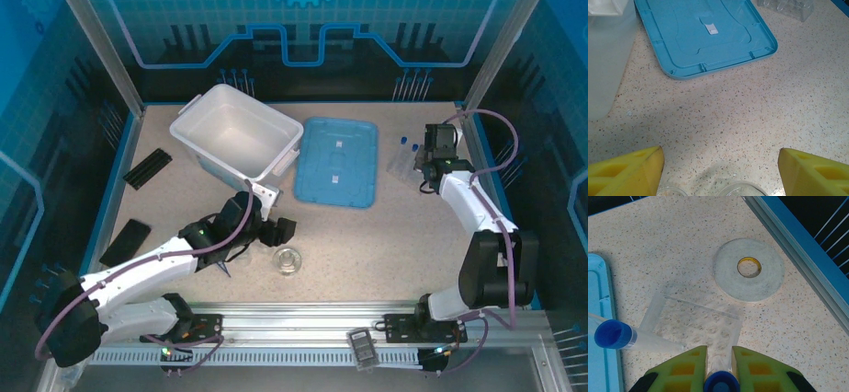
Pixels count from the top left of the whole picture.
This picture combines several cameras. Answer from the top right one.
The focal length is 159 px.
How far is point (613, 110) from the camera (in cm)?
22.3
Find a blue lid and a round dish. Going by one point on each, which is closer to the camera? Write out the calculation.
Blue lid: at (706, 36), depth ≈ 31.0 cm
Round dish: at (741, 188), depth ≈ 21.9 cm
Comparison: 21.9 < 31.0
Closer: round dish
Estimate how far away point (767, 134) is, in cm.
26.2
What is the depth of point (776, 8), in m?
0.410
